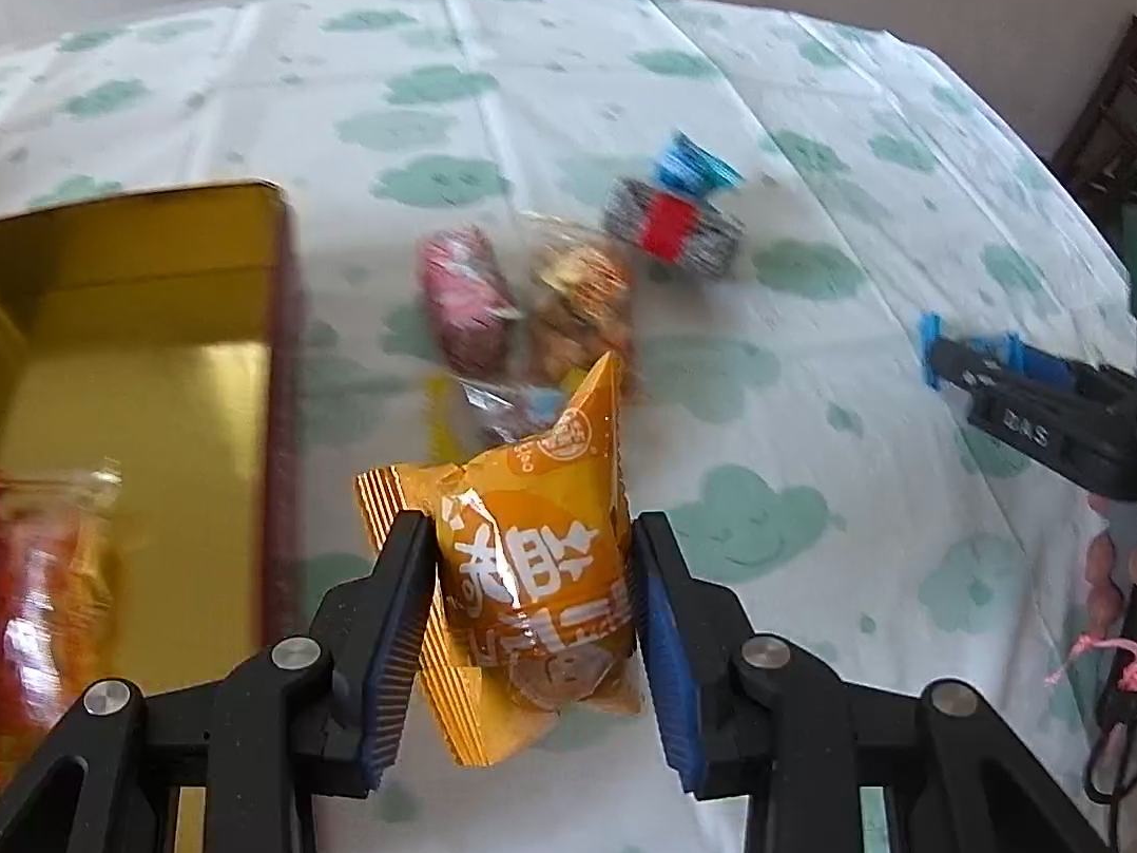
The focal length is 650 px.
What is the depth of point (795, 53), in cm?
49.6
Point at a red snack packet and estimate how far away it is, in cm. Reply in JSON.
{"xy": [463, 289], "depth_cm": 23.2}
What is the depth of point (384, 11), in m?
0.442
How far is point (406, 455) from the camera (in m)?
0.224
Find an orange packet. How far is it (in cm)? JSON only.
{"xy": [527, 627], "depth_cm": 9.5}
